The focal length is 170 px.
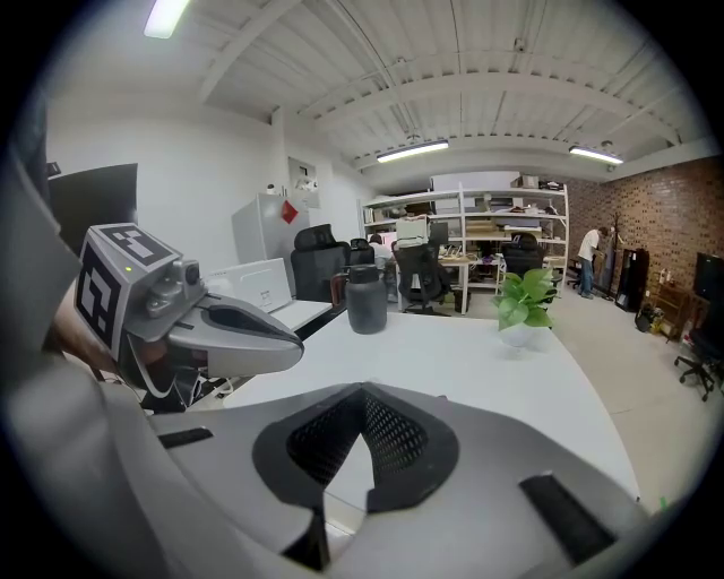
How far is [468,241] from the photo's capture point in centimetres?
289.7

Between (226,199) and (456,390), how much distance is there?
1.98 meters

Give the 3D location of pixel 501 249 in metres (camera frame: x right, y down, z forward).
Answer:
(1.508, -0.476, 1.549)

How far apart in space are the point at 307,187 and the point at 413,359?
2.19 metres

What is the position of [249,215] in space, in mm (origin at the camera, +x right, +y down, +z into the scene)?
(-889, -600, 1116)

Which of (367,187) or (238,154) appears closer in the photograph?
(238,154)

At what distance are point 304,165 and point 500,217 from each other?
3.15 m

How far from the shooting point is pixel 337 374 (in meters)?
0.38

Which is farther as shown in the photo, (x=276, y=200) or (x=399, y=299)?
(x=399, y=299)

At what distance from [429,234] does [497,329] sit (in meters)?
1.31

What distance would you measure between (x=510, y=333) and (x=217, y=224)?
1963 mm

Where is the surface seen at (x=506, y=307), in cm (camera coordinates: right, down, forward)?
(29.5, 3.0, 29.4)

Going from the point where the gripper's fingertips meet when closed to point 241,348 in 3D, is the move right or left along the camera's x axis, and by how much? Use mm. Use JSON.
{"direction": "left", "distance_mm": 69}

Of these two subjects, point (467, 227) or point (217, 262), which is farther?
point (467, 227)

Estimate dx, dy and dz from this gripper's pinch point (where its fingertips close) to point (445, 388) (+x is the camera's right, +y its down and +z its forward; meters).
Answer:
(0.171, 0.140, 0.194)

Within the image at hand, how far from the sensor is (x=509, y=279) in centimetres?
39.0

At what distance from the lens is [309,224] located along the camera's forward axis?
1437 millimetres

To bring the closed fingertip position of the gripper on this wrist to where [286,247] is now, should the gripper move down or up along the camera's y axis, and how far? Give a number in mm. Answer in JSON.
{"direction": "up", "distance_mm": 420}

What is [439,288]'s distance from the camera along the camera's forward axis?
66.27 inches

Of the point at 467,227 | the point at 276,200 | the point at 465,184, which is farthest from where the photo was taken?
the point at 465,184

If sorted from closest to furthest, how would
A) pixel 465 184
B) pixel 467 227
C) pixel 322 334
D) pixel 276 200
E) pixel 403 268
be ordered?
pixel 322 334 < pixel 276 200 < pixel 403 268 < pixel 467 227 < pixel 465 184

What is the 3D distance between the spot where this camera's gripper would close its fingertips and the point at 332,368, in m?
0.34

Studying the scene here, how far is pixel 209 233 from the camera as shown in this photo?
1.10m

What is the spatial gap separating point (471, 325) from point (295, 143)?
8.132 ft

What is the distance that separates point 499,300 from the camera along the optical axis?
387mm

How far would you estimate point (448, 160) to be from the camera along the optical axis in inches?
104.68

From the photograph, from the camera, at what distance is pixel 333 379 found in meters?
0.37
